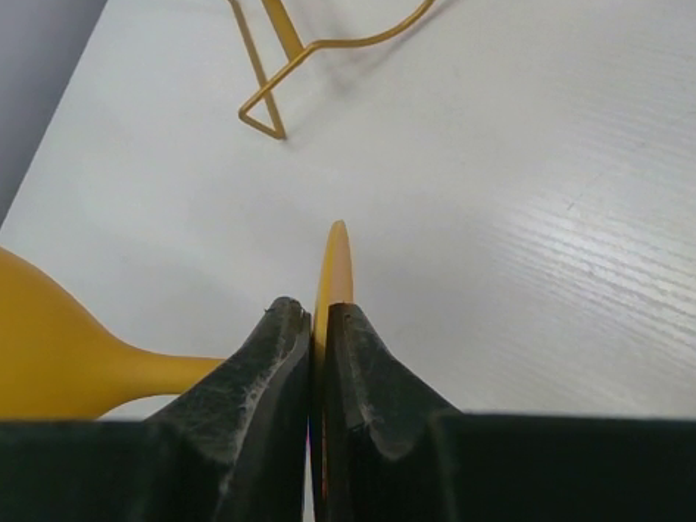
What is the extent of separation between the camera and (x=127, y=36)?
22.91 inches

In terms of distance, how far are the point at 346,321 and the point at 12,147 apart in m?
0.66

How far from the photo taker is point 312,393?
12.4 cm

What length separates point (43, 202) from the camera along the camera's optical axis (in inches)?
23.59

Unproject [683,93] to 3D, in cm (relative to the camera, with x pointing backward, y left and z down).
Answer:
(-28.9, -15.2, -7.6)

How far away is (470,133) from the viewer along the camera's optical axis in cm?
34.8

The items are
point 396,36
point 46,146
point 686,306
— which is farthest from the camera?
point 46,146

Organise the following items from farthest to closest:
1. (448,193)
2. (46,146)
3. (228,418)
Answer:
(46,146) → (448,193) → (228,418)

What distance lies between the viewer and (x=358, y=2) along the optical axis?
419 mm

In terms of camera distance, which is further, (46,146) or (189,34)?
(46,146)

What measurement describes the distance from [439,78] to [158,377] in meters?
0.27

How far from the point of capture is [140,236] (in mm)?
498

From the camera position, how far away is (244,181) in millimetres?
443

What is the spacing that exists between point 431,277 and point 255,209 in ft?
0.48

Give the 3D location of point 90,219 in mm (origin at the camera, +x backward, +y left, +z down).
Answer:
(-544, 225, -36)

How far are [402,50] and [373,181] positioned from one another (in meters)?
0.09

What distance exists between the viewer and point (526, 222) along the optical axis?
31.8cm

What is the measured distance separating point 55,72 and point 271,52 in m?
0.34

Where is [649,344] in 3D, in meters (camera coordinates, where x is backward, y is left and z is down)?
(-0.274, -0.128, 0.036)

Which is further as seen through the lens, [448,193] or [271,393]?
[448,193]

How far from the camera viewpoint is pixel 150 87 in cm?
54.0

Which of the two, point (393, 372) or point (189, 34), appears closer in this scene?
point (393, 372)

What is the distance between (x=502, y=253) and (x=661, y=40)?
0.12m
